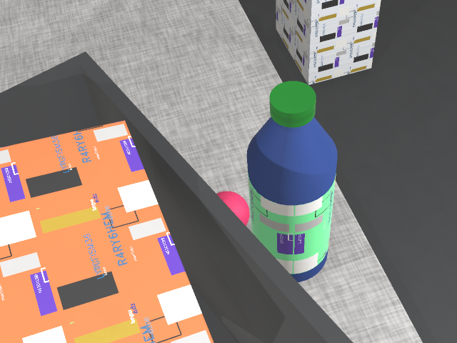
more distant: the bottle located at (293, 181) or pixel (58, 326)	bottle located at (293, 181)
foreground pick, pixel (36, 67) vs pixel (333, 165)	pixel (333, 165)
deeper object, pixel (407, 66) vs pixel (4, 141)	pixel (407, 66)
